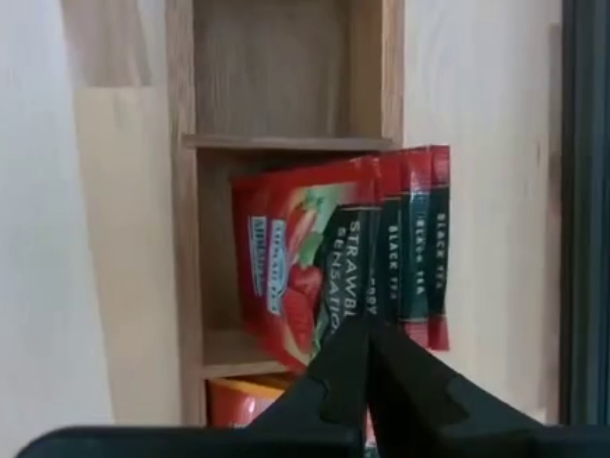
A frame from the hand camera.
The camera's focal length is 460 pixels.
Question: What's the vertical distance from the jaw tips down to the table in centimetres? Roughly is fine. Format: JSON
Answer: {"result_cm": 10}

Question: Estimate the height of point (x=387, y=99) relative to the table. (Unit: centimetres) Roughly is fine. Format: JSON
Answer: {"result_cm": 5}

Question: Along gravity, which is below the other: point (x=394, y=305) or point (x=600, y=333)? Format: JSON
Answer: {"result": "point (x=600, y=333)"}

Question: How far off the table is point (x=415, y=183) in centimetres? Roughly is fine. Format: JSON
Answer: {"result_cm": 7}

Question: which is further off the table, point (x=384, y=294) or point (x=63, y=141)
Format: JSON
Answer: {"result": "point (x=384, y=294)"}

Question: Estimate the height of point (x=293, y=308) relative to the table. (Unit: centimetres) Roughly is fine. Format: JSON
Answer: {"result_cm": 5}

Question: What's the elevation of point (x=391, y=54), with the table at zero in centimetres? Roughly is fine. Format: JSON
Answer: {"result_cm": 5}

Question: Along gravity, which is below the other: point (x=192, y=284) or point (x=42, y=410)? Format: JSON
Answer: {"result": "point (x=42, y=410)"}

